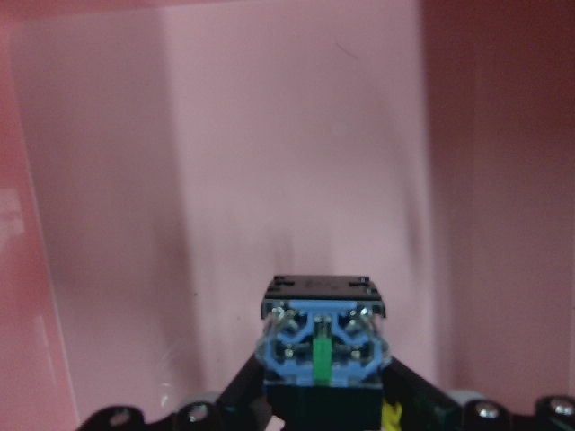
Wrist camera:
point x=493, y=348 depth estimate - 7 inches
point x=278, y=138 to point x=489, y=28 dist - 4 inches
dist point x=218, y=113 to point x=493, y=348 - 6 inches
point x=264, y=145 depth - 6 inches
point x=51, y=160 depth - 6 inches
